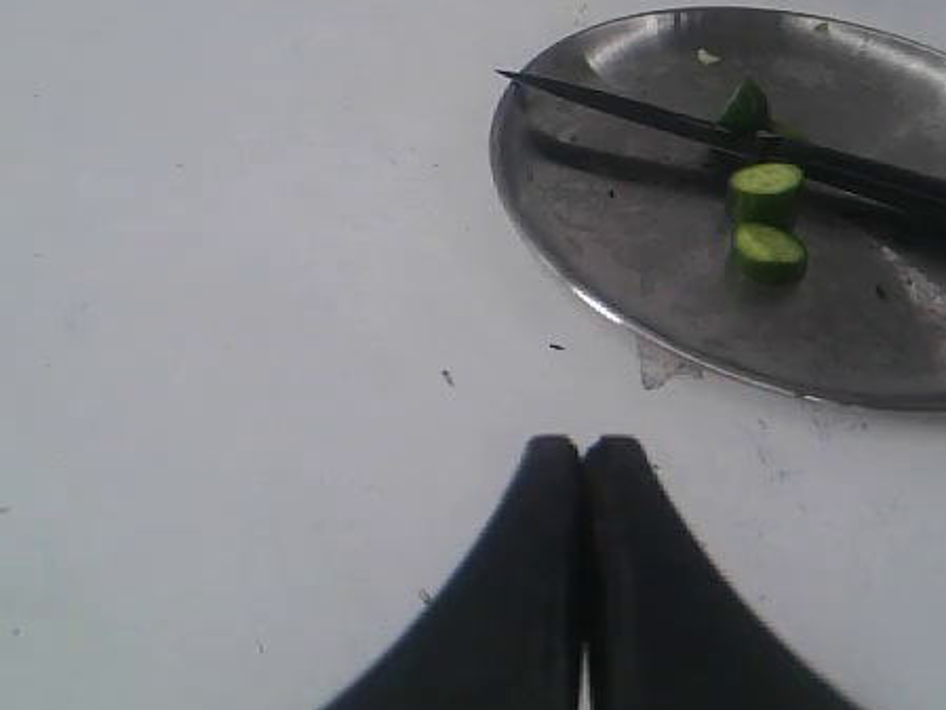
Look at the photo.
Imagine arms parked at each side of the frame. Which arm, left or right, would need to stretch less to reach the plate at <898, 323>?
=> right
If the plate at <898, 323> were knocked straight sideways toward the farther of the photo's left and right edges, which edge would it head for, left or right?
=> left
